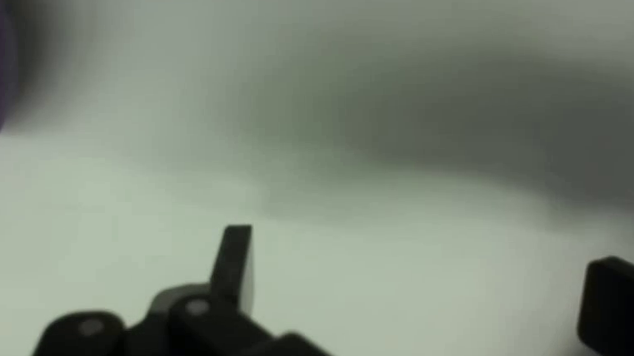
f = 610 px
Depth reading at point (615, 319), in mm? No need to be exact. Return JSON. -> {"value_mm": 145}
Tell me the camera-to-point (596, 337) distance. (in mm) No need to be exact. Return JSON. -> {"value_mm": 154}
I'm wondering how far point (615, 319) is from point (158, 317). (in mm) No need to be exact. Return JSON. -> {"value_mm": 103}
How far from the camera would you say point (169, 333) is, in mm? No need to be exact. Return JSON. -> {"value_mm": 112}
